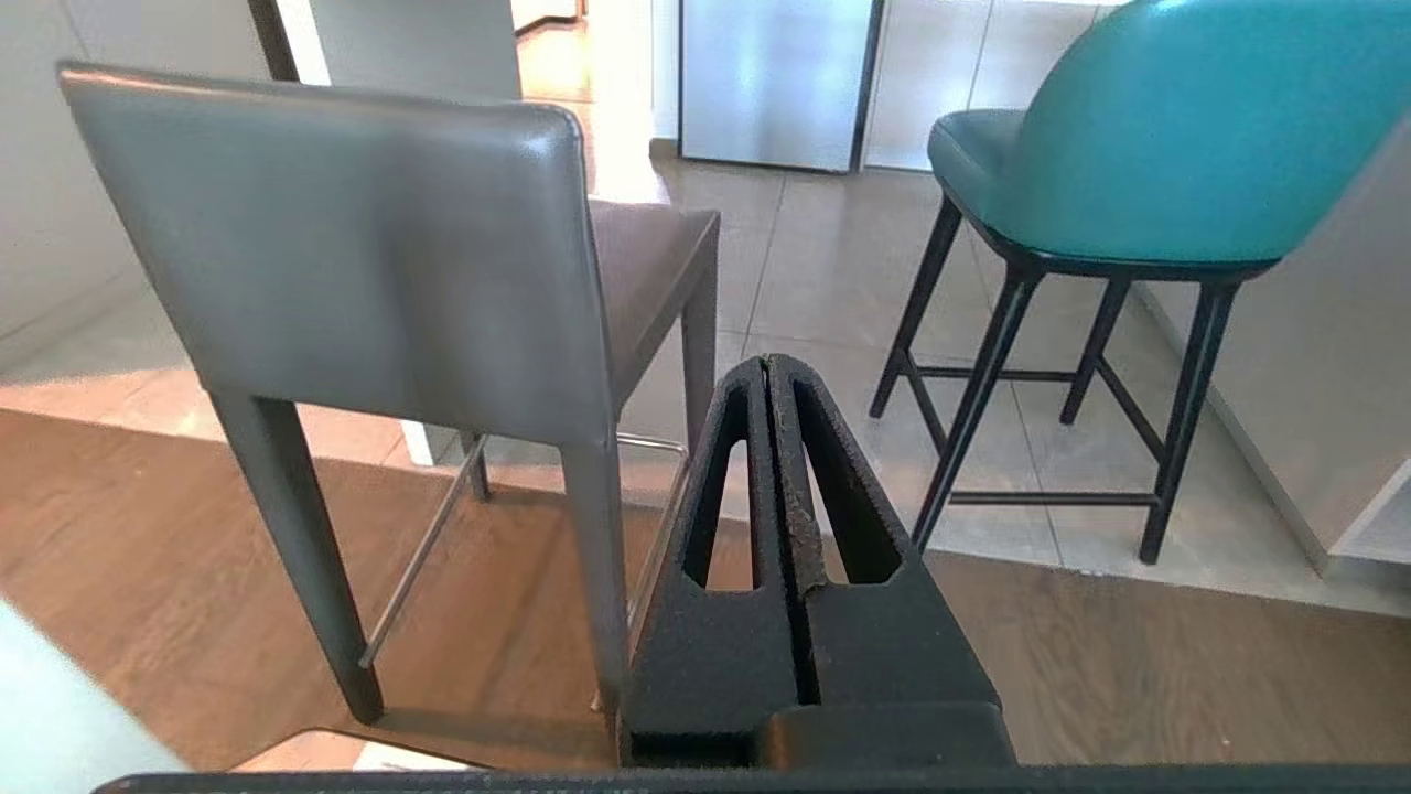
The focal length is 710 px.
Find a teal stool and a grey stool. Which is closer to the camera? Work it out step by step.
Teal stool: at (1146, 145), depth ≈ 73.9 cm
Grey stool: at (364, 254), depth ≈ 50.2 cm
Depths: 50.2 < 73.9
Answer: grey stool
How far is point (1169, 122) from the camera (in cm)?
71.9
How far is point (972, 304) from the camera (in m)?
1.867
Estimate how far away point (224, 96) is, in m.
0.452
